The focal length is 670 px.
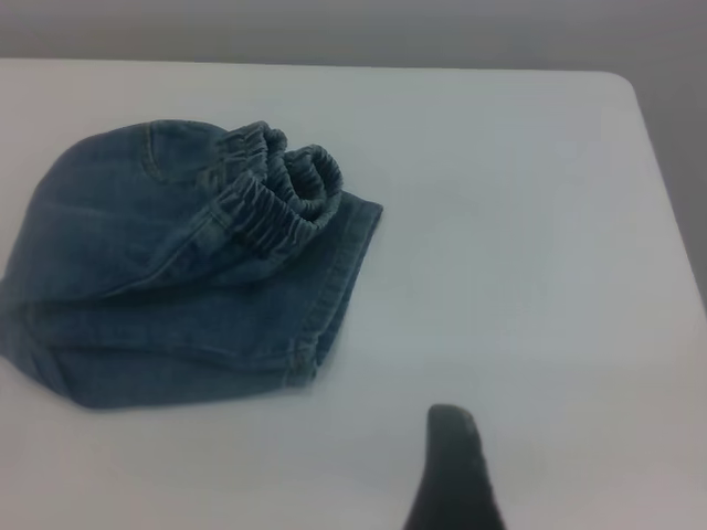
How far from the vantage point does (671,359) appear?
1.679ft

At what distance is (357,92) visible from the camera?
72.7 cm

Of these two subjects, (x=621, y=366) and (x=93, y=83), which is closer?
(x=621, y=366)

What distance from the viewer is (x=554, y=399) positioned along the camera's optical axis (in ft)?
1.612

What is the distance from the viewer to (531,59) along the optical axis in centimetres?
80.1

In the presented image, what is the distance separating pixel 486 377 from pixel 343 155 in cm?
27.4

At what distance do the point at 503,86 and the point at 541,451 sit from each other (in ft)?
1.362

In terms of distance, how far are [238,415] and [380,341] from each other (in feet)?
0.404

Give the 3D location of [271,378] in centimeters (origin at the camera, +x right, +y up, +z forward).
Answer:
(-5.7, -7.8, 49.2)

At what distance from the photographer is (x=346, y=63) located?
0.837m

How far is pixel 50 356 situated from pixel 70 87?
364mm

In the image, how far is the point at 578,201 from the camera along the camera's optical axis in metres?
0.616

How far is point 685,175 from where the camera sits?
81.1 cm

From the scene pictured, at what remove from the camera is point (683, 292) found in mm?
551

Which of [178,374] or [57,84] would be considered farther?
[57,84]

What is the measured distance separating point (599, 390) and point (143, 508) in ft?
1.074

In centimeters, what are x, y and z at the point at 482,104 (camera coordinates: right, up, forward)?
(14.0, 17.7, 70.8)

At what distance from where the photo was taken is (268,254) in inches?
21.41

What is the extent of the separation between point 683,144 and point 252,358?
2.048ft

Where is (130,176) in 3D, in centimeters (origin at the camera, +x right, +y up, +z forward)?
(-19.0, 8.4, 59.1)
